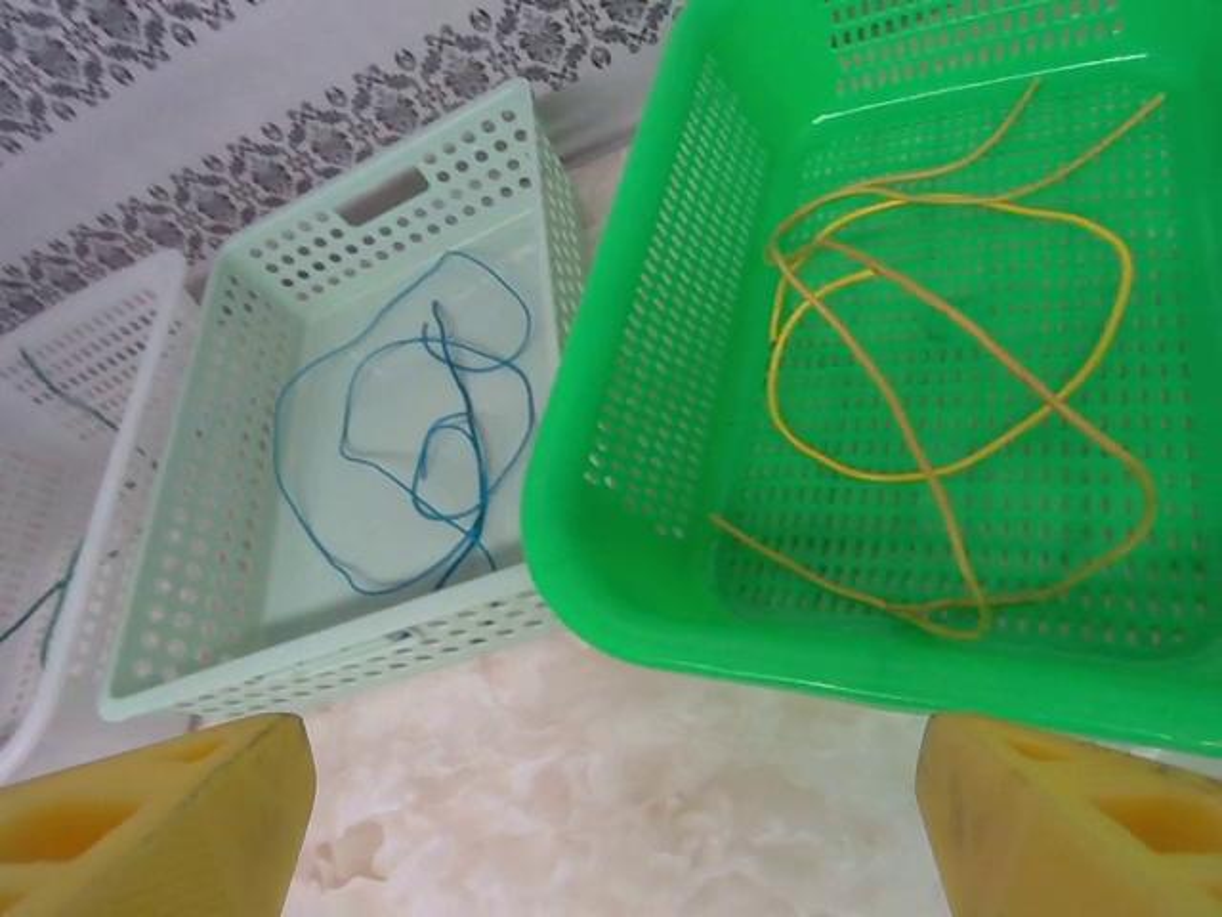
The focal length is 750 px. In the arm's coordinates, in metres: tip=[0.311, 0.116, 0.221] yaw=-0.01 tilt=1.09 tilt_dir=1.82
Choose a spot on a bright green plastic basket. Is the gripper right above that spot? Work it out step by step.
Bright green plastic basket: at (611, 480)
Going straight down, the gripper lands at: (887, 873)
Offset right in the image ≈ -0.066 m
Offset up in the image ≈ 0.134 m
Image right, in the arm's axes = (cos(yaw), sin(yaw)) = (cos(-0.01), sin(-0.01)) = (1.000, -0.010)
Image up, in the arm's axes = (-sin(yaw), cos(yaw)) = (0.010, 1.000)
Move = offset right × image right + offset up × image up = -0.066 × (1.000, -0.010) + 0.134 × (0.010, 1.000) = (-0.065, 0.135) m
Goal = tip + move = (0.311, 0.116) + (-0.065, 0.135) = (0.246, 0.251) m
Distance to move = √((-0.065)² + 0.135²) = 0.150 m
Lined up (within 0.02 m)? 0.150 ≥ 0.02, so no
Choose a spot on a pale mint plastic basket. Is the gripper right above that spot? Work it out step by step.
Pale mint plastic basket: at (191, 631)
Going straight down, the gripper lands at: (887, 873)
Offset right in the image ≈ -0.323 m
Offset up in the image ≈ 0.122 m
Image right, in the arm's axes = (cos(yaw), sin(yaw)) = (cos(-0.01), sin(-0.01)) = (1.000, -0.010)
Image up, in the arm's axes = (-sin(yaw), cos(yaw)) = (0.010, 1.000)
Move = offset right × image right + offset up × image up = -0.323 × (1.000, -0.010) + 0.122 × (0.010, 1.000) = (-0.322, 0.125) m
Goal = tip + move = (0.311, 0.116) + (-0.322, 0.125) = (-0.011, 0.241) m
Distance to move = √((-0.322)² + 0.125²) = 0.345 m
Lined up (within 0.02 m)? 0.345 ≥ 0.02, so no
